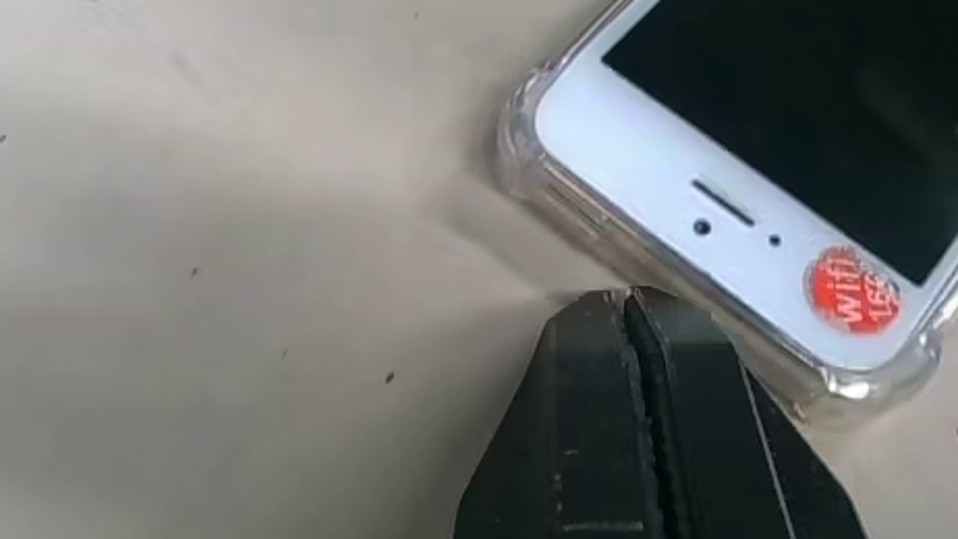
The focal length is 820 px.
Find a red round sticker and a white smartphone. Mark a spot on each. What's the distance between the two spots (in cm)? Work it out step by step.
Red round sticker: pixel (851, 297), depth ≈ 9.9 cm
White smartphone: pixel (824, 100), depth ≈ 11.1 cm
Offset across the image ≈ 2.7 cm
Depth offset = 11.1 - 9.9 = 1.2 cm
Straight-line distance = sqrt(offset across the image^2 + depth offset^2) = sqrt(2.7^2 + 1.2^2) = 3.0 cm
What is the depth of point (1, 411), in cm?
8.8
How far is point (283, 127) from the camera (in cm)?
10.8
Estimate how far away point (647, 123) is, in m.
0.108
